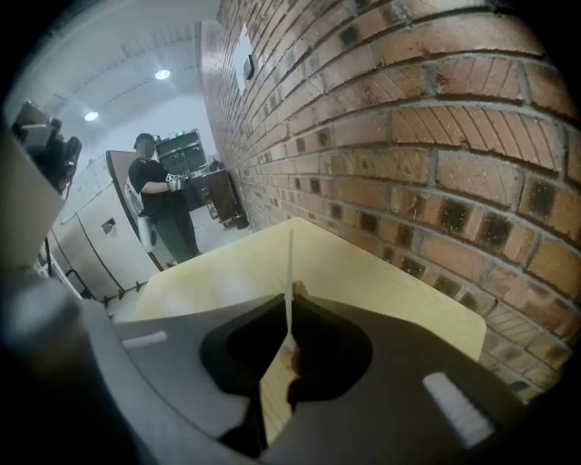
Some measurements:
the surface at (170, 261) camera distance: 1734 millimeters.
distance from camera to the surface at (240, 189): 1872 millimeters.
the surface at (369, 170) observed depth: 222 millimeters.
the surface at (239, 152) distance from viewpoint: 1116 millimeters.
